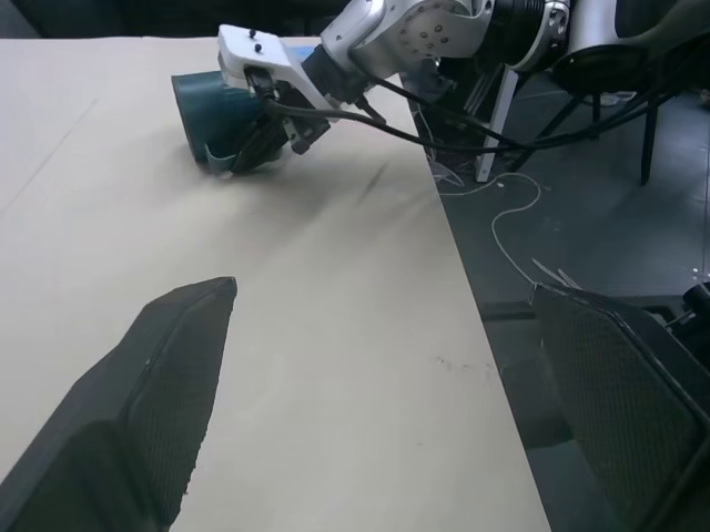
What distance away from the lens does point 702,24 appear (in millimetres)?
281

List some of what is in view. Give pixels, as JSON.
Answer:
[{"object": "mug", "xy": [216, 116]}]

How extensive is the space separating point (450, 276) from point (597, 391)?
0.267 m

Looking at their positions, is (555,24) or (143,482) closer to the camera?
(143,482)

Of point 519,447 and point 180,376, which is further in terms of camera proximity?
point 519,447

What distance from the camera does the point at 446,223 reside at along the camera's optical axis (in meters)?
0.386

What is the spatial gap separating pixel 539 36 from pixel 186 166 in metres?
0.335

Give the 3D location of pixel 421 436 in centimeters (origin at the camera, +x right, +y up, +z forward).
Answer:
(3.9, -9.7, 25.0)

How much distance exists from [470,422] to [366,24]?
0.289 m

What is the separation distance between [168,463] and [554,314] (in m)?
0.079

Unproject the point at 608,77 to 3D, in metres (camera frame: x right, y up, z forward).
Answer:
(0.191, 0.144, 0.323)

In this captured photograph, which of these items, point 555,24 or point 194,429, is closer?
point 194,429

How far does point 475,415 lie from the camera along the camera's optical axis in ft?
0.852

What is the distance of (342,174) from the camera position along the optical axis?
1.418 feet

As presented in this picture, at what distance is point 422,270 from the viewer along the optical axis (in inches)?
13.50

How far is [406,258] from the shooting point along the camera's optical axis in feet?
1.157

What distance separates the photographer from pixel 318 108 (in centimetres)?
35.5

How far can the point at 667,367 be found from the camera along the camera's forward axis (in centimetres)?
6.4
